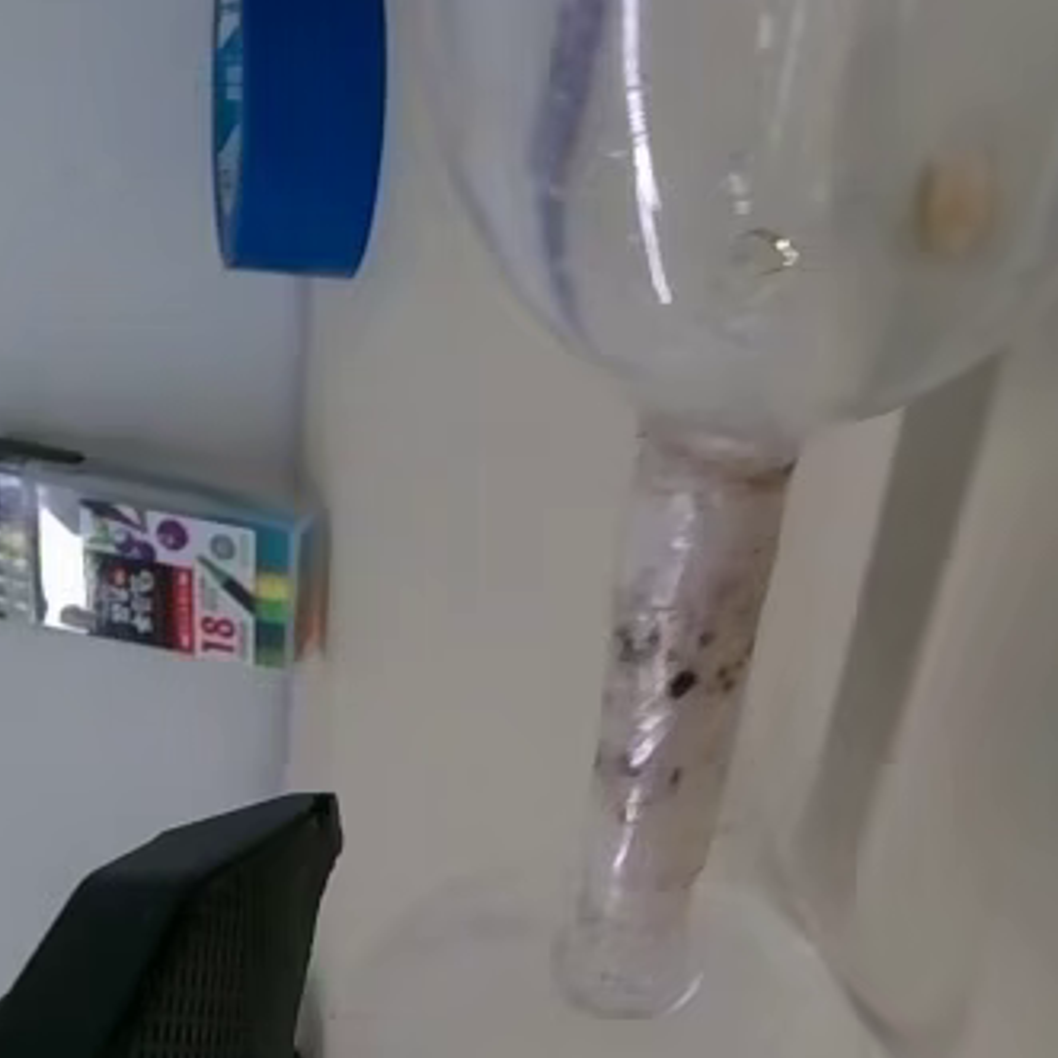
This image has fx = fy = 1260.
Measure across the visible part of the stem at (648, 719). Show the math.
True span ≈ 1.5 cm
Edges: (601, 711), (733, 735)
Span in the image = √((733 − 601)² + (735 − 711)²) = 134 px
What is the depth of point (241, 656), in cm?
54.2
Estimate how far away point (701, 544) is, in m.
0.124
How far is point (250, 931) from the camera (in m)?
0.082
